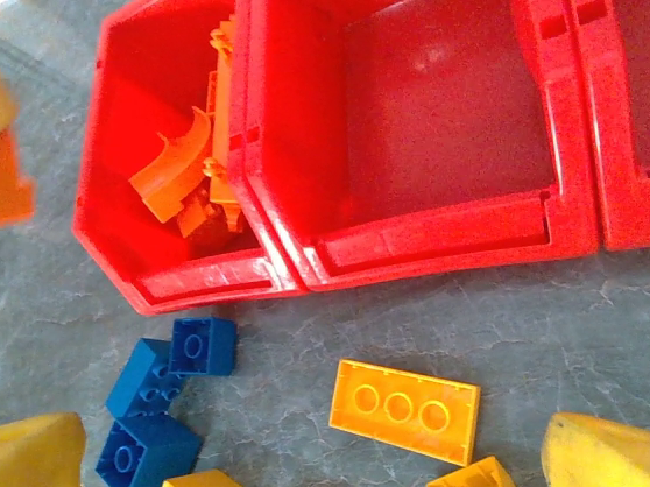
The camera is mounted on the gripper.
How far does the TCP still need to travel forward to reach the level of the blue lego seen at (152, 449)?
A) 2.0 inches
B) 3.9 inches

B) 3.9 inches

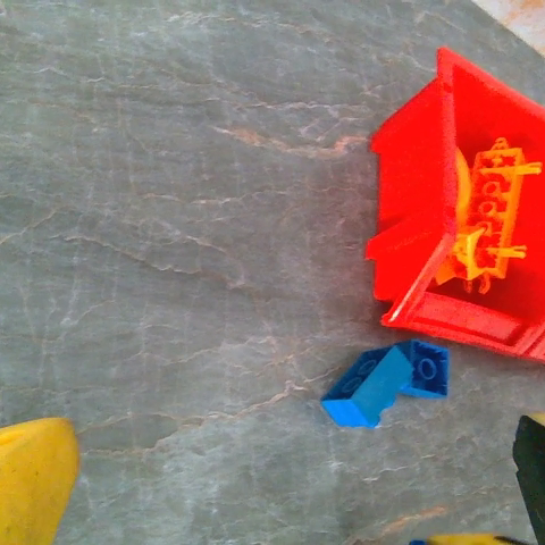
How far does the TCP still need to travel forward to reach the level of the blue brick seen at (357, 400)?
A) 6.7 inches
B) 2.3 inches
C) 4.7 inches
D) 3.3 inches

C) 4.7 inches

